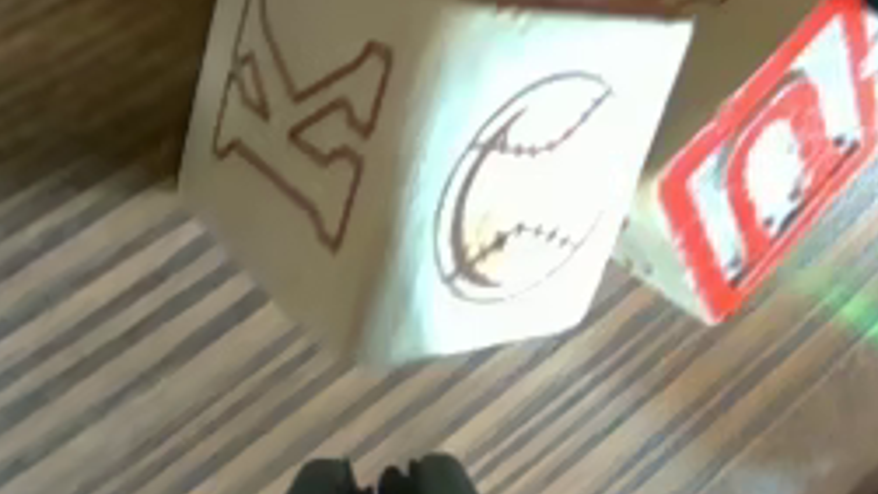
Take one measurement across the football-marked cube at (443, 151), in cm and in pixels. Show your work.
Real span ≈ 3.9 cm
Edges: (204, 65), (625, 216)
Span in the image = √((625 - 204)² + (216 - 65)²) = 447 px
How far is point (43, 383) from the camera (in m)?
0.11
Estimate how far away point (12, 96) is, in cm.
9.2
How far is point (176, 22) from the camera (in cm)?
9.9
